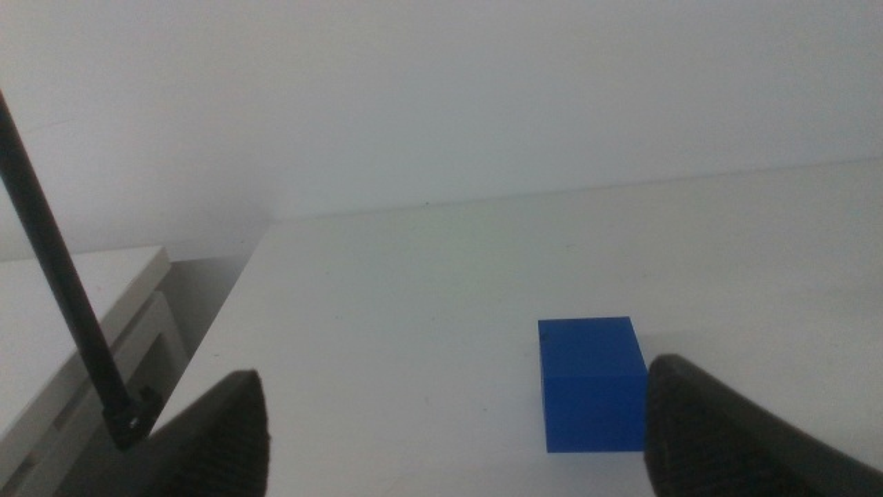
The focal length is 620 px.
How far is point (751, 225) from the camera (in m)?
0.532
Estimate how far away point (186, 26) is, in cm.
57.3
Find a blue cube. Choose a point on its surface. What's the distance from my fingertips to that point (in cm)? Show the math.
Where the fingertips would meet: at (467, 401), depth ≈ 11.9 cm
Blue cube: at (591, 380), depth ≈ 30.4 cm
Forward = object depth - fingertip depth = 30.4 - 11.9 = 18.5 cm
Right of the fingertips ≈ 6.6 cm
Down from the fingertips ≈ 3.4 cm
Straight-line distance = √(forward² + right² + down²) = √(18.5² + 6.6² + 3.4²) = 19.9 cm
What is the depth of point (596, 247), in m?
0.532
